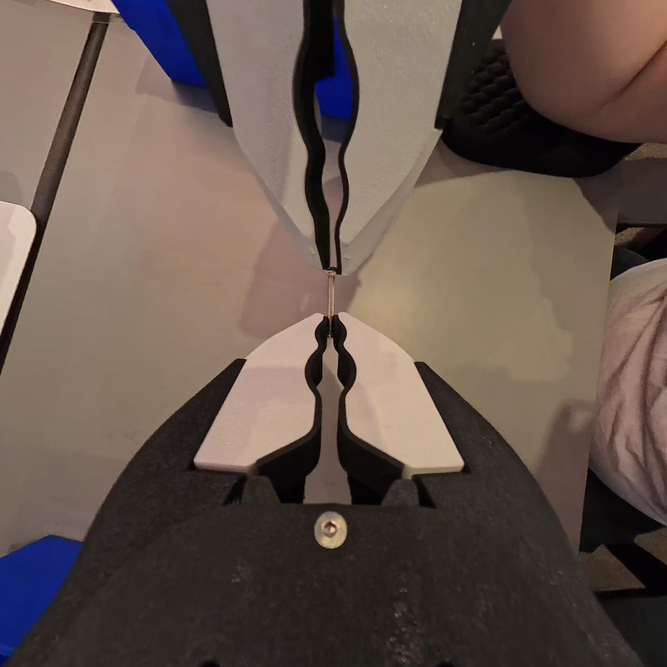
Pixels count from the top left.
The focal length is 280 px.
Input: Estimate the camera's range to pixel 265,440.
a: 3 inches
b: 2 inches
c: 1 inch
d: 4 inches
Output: a
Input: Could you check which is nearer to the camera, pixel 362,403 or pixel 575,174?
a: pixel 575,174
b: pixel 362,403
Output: b
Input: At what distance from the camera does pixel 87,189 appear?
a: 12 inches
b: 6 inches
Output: a
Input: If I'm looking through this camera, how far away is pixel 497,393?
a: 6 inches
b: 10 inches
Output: b
